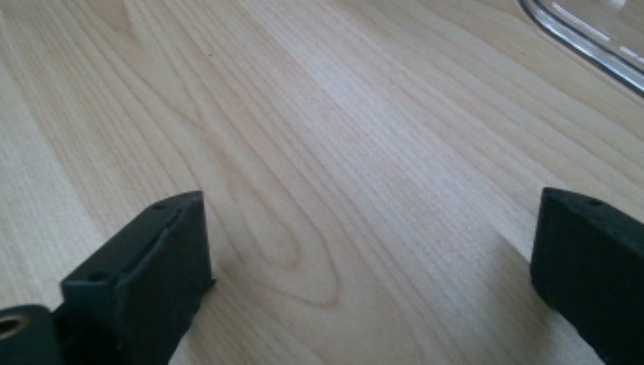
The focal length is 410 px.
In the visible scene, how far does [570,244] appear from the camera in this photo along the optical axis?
7.4cm

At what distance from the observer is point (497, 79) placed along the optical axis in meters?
0.129

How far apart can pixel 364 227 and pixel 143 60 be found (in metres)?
0.092

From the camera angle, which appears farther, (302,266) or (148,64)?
(148,64)

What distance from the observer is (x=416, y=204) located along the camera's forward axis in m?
0.109

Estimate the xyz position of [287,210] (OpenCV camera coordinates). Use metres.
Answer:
(-0.009, 0.007, 0.109)

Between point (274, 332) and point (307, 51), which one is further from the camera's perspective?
point (307, 51)

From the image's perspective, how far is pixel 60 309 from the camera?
61 millimetres

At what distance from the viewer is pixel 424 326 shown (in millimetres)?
93

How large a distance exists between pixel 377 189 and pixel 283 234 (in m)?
0.028

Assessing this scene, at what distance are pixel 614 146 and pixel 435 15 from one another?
73 millimetres

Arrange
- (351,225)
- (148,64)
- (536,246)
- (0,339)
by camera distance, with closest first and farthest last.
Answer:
1. (0,339)
2. (536,246)
3. (351,225)
4. (148,64)

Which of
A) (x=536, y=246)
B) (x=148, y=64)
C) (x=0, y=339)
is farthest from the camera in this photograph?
(x=148, y=64)

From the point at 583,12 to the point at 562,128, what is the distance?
0.179ft

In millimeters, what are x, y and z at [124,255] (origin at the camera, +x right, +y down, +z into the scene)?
(-31, 12, 65)

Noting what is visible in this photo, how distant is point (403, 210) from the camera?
10.8 cm

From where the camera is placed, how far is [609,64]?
0.426ft

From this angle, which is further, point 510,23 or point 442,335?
point 510,23

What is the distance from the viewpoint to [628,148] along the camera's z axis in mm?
115

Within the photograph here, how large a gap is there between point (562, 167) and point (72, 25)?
0.548ft

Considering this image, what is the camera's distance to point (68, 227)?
0.352 ft

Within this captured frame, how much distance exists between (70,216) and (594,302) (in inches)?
4.79

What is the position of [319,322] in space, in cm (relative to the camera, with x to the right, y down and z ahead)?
(-0.1, 3.3, 9.5)
